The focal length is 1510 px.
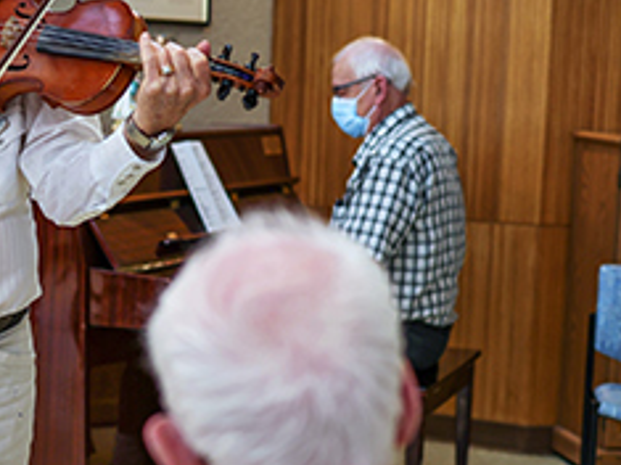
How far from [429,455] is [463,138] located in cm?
114

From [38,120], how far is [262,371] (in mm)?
1422

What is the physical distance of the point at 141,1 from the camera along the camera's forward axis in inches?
193

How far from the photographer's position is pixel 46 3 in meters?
2.44

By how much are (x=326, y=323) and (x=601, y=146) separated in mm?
4235

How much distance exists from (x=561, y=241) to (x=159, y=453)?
434cm

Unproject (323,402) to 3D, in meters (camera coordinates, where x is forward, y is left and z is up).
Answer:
(1.13, -0.01, -0.13)

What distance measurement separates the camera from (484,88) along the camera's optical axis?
5.47 m

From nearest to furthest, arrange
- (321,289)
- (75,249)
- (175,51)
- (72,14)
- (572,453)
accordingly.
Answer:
(321,289), (175,51), (72,14), (75,249), (572,453)

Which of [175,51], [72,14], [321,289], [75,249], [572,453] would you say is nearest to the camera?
[321,289]

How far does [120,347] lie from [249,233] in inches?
120

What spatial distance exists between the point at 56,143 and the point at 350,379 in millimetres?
1384

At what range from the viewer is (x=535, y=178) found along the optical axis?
5.40m

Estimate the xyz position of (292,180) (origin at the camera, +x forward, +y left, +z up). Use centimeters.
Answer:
(502, 6, 17)

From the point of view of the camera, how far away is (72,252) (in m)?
4.04

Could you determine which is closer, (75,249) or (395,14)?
(75,249)

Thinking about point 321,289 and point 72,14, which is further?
point 72,14

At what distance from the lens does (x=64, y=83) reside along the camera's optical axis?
253 centimetres

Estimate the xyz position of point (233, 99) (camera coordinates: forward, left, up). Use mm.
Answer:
(5537, 282, 485)

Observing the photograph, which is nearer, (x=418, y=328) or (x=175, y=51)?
(x=175, y=51)

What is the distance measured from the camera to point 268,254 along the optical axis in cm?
116

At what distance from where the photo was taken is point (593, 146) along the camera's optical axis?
5.29m

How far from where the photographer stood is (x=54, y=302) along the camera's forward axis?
13.4 feet
